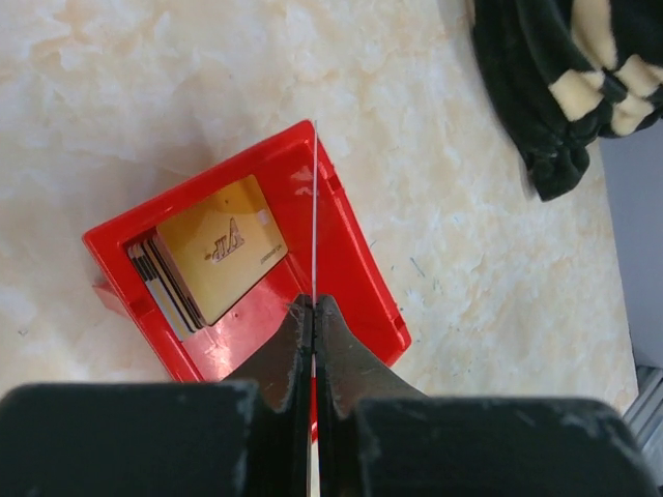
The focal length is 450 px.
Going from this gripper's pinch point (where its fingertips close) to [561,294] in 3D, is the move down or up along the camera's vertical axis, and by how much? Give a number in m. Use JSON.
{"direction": "down", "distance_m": 0.034}

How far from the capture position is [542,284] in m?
0.50

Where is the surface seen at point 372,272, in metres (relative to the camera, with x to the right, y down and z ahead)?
(0.022, 0.013, 0.244)

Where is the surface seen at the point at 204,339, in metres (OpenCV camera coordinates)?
(-0.075, 0.054, 0.262)

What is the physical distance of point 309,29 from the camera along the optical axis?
0.32 m

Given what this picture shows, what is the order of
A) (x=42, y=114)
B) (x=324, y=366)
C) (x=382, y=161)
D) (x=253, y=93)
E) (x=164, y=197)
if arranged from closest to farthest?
1. (x=324, y=366)
2. (x=164, y=197)
3. (x=42, y=114)
4. (x=253, y=93)
5. (x=382, y=161)

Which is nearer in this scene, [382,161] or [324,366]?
[324,366]

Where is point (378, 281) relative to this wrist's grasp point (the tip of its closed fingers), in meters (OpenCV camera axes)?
(0.031, -0.001, 0.098)

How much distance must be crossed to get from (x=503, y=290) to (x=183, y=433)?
1.510ft

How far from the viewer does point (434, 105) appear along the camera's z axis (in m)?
0.39

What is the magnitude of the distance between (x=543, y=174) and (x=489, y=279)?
12.5 centimetres

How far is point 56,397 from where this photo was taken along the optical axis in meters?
0.03

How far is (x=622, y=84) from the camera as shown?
1.232 feet

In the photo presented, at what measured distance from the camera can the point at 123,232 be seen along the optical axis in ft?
0.56

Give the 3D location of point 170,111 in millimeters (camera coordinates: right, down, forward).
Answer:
(-94, -80, 257)

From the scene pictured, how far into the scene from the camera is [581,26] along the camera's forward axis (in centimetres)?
35.5

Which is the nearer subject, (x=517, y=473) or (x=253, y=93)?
(x=517, y=473)

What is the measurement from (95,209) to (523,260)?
0.41 meters

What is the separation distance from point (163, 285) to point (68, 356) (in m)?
0.07

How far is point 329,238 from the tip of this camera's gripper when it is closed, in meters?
0.10

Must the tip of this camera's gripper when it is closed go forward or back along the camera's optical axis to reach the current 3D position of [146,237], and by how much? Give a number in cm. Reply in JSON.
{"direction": "forward", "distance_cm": 5.0}

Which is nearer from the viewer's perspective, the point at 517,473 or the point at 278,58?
the point at 517,473

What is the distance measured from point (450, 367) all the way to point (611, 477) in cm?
39.3

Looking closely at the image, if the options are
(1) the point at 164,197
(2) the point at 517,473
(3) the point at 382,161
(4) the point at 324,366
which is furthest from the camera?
(3) the point at 382,161

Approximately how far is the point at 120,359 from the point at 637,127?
19.20 inches

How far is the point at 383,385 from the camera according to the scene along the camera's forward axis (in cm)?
8.0

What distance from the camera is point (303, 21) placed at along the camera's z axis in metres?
0.31
